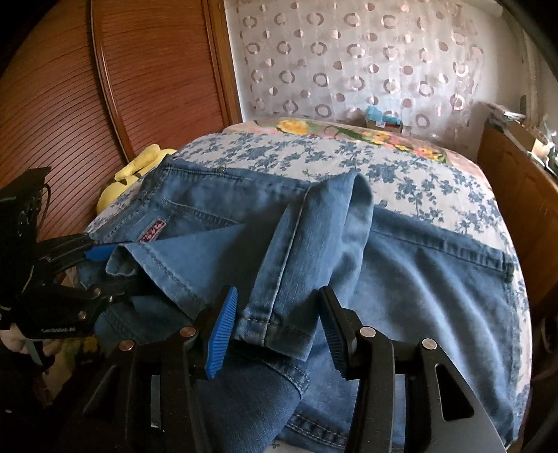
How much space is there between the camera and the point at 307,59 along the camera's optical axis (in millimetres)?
1362

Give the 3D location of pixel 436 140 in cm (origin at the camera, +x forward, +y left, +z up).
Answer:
(137.9, -140.9, 90.2)

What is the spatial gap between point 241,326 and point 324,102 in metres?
2.043

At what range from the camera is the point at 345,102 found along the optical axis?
1.556 meters

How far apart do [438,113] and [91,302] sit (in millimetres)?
2166

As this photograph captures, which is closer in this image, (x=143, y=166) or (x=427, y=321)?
(x=427, y=321)

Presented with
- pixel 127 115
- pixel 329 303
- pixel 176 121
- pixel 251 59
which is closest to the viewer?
pixel 329 303

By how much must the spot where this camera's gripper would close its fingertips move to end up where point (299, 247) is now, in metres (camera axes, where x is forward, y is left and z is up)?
(0.004, -0.014, 0.034)

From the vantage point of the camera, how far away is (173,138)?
2.751ft

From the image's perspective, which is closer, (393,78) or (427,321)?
(427,321)

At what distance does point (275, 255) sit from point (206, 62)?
122.2cm

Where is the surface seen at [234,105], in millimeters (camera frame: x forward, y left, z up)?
(1164, 259, 869)

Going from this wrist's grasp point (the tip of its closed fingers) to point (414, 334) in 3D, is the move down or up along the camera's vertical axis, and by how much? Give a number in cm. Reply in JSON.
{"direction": "down", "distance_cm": 3.2}

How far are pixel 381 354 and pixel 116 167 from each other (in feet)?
2.830

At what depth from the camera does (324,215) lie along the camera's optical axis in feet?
0.479

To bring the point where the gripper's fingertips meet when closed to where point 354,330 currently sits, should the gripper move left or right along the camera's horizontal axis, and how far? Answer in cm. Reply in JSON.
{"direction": "right", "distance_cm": 3.0}

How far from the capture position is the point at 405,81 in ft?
3.872

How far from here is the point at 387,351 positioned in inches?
2.43

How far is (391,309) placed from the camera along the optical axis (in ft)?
0.488

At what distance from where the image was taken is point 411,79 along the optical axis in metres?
1.136

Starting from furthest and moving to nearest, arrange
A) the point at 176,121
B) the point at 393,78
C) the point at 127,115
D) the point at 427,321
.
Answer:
the point at 393,78, the point at 176,121, the point at 127,115, the point at 427,321

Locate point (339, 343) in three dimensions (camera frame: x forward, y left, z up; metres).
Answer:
(0.075, -0.025, -0.039)

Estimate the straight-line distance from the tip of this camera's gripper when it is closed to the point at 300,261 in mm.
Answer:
29

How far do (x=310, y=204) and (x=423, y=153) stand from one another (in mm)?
1203

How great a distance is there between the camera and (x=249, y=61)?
1529mm

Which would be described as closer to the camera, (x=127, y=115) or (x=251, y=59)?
(x=127, y=115)

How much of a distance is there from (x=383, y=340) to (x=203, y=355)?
6.5 centimetres
